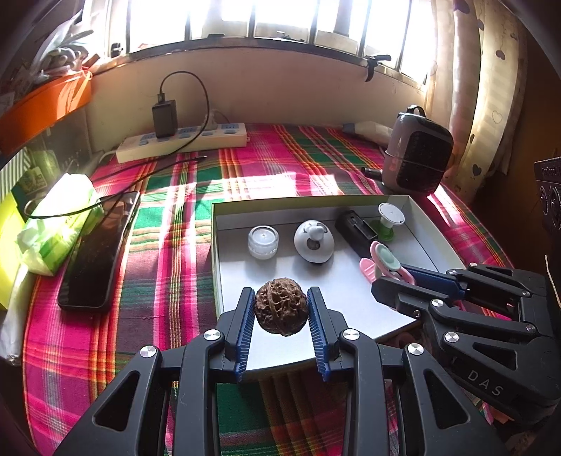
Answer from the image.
Camera distance of the black charger located at (163, 117)? Measure in cm. A rough figure will do. Number only.

30

Looking at this photo, what's the depth of the walnut located at (282, 307)? Measure in cm. A rough figure will do. Number only.

10

Next, the distance between the white tray located at (413, 210) and the spot at pixel (336, 161). Measure in cm. A rough figure will do. Number only.

18

Depth to the white tray located at (413, 210), please. Measure in cm. A rough figure will do. Number only.

24

How far from the camera would you say the spot at pixel (284, 230) is? Measure in cm. A rough figure will do. Number only.

22

From the spot at pixel (263, 128), how far is the walnut located at (282, 307)? Measure in cm. A rough figure will do. Number only.

44

Please compare the spot at pixel (426, 218) and the spot at pixel (263, 128) and say which is nearer to the camera.

spot at pixel (426, 218)

